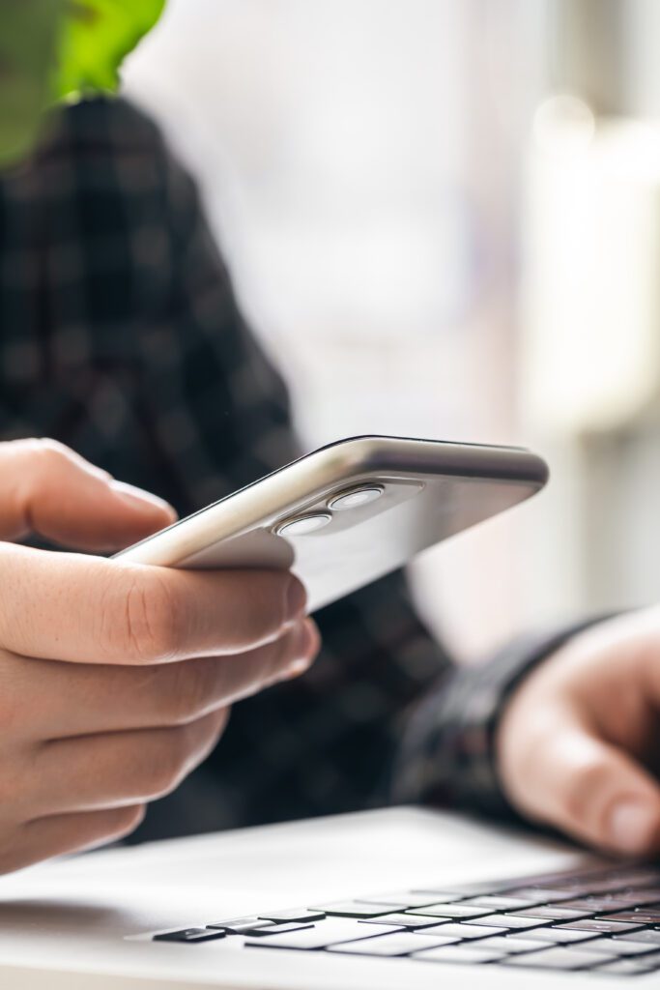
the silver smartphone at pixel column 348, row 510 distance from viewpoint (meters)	0.347
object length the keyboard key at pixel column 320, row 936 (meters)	0.030
